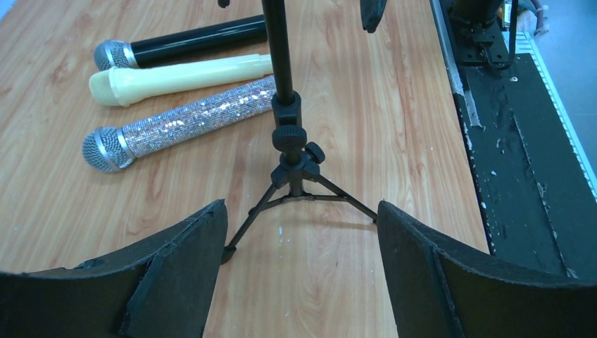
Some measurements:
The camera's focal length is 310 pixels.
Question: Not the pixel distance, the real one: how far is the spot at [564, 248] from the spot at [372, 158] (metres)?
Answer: About 0.205 metres.

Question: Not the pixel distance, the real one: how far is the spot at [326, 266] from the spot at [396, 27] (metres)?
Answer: About 0.374 metres.

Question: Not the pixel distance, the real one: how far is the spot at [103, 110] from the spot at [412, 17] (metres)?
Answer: About 0.471 metres.

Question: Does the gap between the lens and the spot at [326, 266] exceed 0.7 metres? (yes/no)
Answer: No.

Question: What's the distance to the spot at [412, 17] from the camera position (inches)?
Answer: About 18.6 inches.

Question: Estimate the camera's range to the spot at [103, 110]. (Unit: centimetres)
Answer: About 40.0 centimetres.

